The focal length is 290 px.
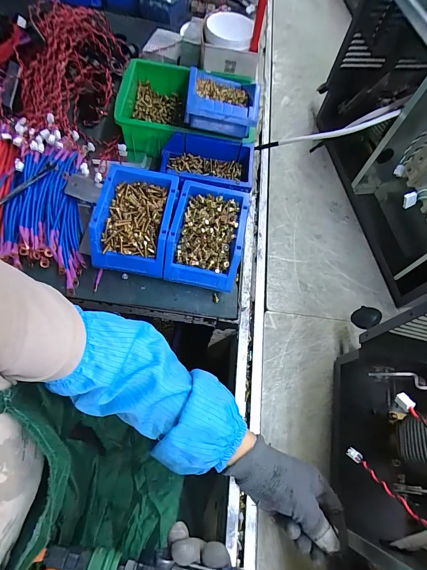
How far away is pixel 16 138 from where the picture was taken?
499 mm

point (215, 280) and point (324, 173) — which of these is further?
point (324, 173)

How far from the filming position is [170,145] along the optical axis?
52.1cm

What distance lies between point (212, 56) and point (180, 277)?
443 millimetres

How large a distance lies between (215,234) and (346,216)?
302 mm

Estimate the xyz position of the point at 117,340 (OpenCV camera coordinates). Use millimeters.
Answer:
(-99, 58, 294)

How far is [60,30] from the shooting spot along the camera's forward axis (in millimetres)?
548

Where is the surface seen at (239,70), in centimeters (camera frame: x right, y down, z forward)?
(5.2, -42.7, 61.3)

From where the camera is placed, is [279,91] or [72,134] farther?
[279,91]

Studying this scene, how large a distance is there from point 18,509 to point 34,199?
1.429 ft

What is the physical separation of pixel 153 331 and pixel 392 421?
1.214 ft

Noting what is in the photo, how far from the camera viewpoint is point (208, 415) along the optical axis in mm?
298

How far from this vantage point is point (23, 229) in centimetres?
43.5

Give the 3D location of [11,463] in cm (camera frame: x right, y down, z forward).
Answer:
(-14.9, 13.2, 20.3)

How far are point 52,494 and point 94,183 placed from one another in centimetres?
45.6

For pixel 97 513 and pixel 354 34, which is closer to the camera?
pixel 97 513

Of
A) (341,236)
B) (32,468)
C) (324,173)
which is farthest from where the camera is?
(324,173)

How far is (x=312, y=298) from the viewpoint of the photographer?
19.75 inches

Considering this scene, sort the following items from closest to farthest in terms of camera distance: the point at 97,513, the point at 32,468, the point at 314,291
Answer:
the point at 32,468, the point at 97,513, the point at 314,291

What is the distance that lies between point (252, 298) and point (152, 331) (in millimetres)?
207

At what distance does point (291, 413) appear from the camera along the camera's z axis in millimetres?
411

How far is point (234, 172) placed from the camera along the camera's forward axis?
51.7cm

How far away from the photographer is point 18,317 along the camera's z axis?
8.28 inches
